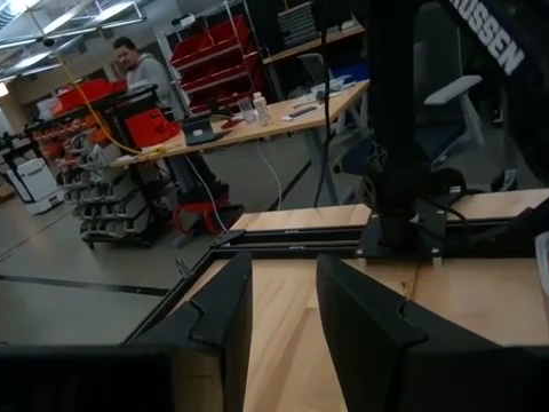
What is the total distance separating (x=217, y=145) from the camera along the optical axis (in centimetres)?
218.1

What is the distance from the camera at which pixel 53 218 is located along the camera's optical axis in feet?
16.173

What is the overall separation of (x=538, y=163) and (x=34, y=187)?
19.531ft

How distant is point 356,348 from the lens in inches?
3.00

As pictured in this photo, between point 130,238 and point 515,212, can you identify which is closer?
point 515,212

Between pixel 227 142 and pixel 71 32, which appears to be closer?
pixel 227 142

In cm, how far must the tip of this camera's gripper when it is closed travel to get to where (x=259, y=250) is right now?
60.5

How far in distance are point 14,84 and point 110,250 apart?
10.266 ft

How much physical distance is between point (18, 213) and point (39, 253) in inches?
72.90

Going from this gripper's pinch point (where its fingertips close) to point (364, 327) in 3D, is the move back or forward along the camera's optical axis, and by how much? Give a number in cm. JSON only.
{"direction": "back", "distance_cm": 3.8}

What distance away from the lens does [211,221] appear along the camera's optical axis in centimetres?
280.7

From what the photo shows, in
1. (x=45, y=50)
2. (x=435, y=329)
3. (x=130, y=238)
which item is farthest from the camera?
(x=45, y=50)

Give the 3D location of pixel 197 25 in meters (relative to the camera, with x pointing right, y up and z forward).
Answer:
(-0.964, 2.240, 4.546)

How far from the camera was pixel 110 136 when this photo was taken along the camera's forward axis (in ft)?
8.808

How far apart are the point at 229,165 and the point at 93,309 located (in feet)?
7.146

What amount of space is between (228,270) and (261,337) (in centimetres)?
46.0

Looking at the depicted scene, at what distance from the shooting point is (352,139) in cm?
339.6

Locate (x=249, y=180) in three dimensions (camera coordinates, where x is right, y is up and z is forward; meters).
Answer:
(-0.241, 0.246, 3.546)

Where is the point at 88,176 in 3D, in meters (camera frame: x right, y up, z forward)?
(-1.579, 0.248, 3.038)

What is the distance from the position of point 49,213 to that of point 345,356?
590.0 cm

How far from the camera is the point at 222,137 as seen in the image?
219.4 cm

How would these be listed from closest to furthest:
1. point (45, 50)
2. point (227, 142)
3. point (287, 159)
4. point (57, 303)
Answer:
1. point (227, 142)
2. point (57, 303)
3. point (287, 159)
4. point (45, 50)

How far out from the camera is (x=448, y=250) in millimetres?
543

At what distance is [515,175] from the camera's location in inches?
83.11

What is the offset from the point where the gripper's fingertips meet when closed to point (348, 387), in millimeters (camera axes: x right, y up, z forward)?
(13, -20, -29)

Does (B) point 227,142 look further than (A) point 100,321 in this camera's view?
No

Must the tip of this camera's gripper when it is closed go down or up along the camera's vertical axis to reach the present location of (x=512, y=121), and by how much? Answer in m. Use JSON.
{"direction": "up", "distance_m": 0.076}
